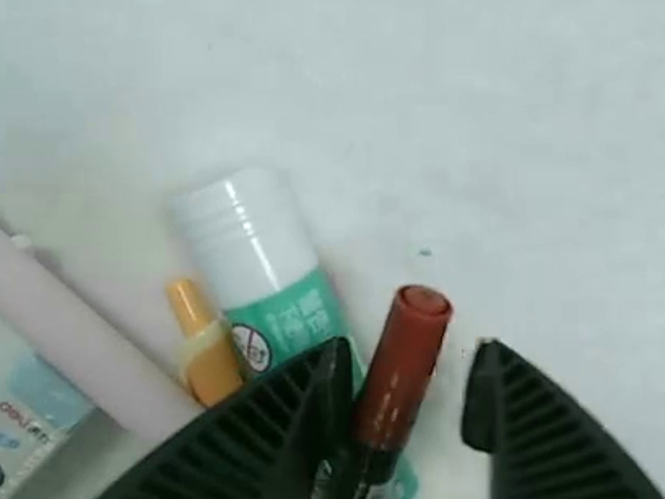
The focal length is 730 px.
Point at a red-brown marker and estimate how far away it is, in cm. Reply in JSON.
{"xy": [400, 368], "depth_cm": 12.2}
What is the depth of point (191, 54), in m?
0.132
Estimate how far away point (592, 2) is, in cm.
12.4
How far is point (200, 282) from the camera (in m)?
0.144
